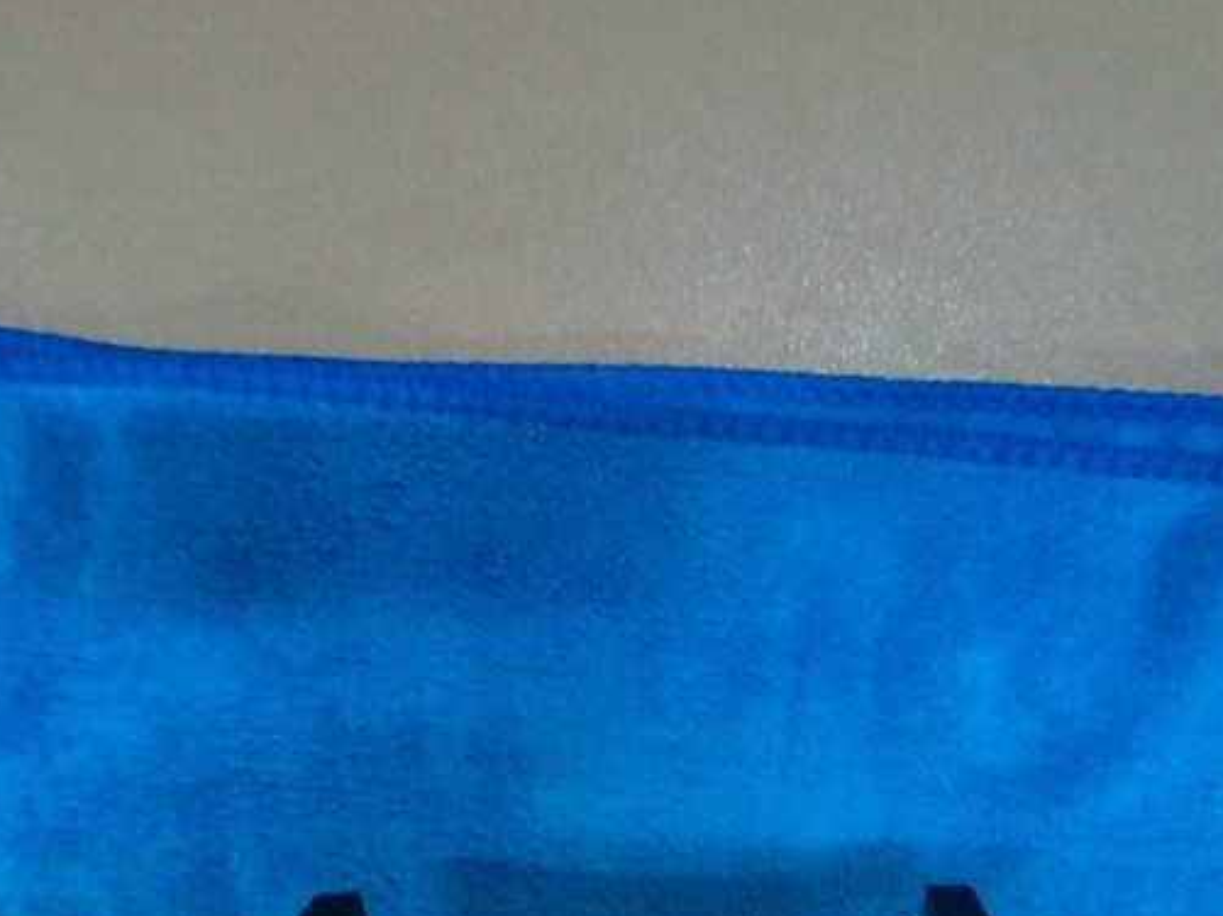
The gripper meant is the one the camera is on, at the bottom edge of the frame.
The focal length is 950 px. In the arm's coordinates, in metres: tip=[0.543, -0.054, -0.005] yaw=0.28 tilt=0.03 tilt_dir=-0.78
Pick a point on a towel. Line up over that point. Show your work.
Towel: at (704, 636)
Spot straight below the gripper: (646, 907)
Gap right in the picture ≈ 0.010 m
Gap up in the picture ≈ 0.050 m
Picture right, in the arm's axes = (cos(yaw), sin(yaw)) = (cos(0.28), sin(0.28)) = (0.961, 0.276)
Picture up, in the arm's axes = (-sin(yaw), cos(yaw)) = (-0.276, 0.961)
Move = gap right * picture right + gap up * picture up = 0.010 * (0.961, 0.276) + 0.050 * (-0.276, 0.961) = (-0.004, 0.051) m
Goal = tip + move = (0.543, -0.054) + (-0.004, 0.051) = (0.539, -0.003) m
Length of the move = sqrt((-0.004)^2 + 0.051^2) = 0.051 m
Lined up before moving (within 0.02 m)? 0.051 >= 0.02, so no
